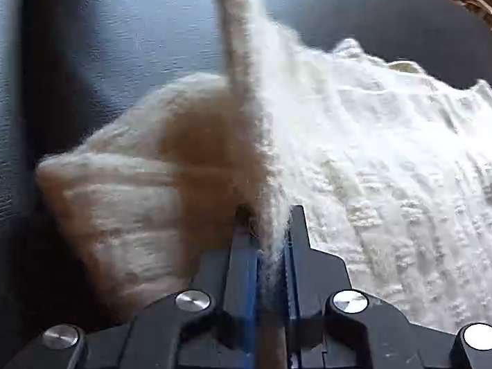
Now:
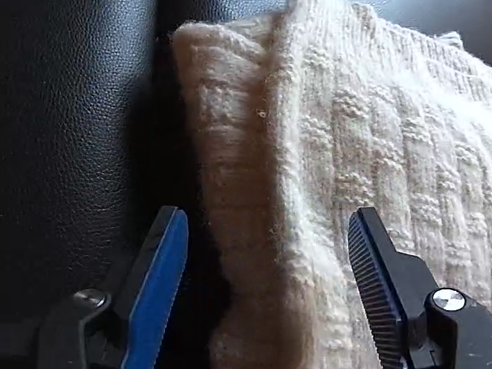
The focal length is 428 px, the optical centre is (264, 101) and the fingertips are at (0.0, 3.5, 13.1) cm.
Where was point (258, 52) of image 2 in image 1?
[145, 170]
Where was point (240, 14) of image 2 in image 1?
[115, 99]
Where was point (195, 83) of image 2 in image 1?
[84, 240]
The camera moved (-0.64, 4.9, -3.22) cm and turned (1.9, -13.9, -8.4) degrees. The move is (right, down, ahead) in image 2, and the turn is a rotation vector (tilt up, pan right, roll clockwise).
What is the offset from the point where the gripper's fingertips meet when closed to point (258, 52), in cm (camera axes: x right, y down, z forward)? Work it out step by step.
Match in image 1: (145, 170)
Lens distortion: small
Corrected for the turn = (145, 170) rotated by (-1.9, 13.9, 8.4) degrees = (242, 172)
Parallax in y = 172 - 52 = 120 px
Pixels from centre = 172 - 101 = 71 px
Depth = (focal length * move down - pixels from centre * move ahead) / parallax = (428 * 4.9 - 71 * (-3.22)) / 120 = (2097.2 - (-228.62)) / 120 = 2325.82 / 120 = 19.4 cm
Right of the camera = (x - centre x) * depth / focal length = (258 - 264) * 19.4 / 428 = -0.3 cm
Down from the camera = (y - centre y) * depth / focal length = (52 - 101) * 19.4 / 428 = -2.2 cm
Offset = (right, down, depth) - fingertips = (-0.3, -2.2, 19.4) - (0.0, 3.5, 13.1) = (-0.3, -5.7, 6.3) cm
Between the fingers? no
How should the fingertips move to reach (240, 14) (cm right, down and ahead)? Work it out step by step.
Match in image 1: (115, 99)
Lens distortion: small
Corrected for the turn = (115, 99) rotated by (-1.9, 13.9, 8.4) degrees = (225, 100)
Parallax in y = 100 - 14 = 86 px
Pixels from centre = 100 - 101 = -1 px
Depth = (focal length * move down - pixels from centre * move ahead) / parallax = (428 * 4.9 - (-1) * (-3.22)) / 86 = (2097.2 - 3.22) / 86 = 2093.98 / 86 = 24.3 cm
Right of the camera = (x - centre x) * depth / focal length = (240 - 264) * 24.3 / 428 = -1.4 cm
Down from the camera = (y - centre y) * depth / focal length = (14 - 101) * 24.3 / 428 = -4.9 cm
Offset = (right, down, depth) - fingertips = (-1.4, -4.9, 24.3) - (0.0, 3.5, 13.1) = (-1.4, -8.4, 11.2) cm
Between the fingers? no
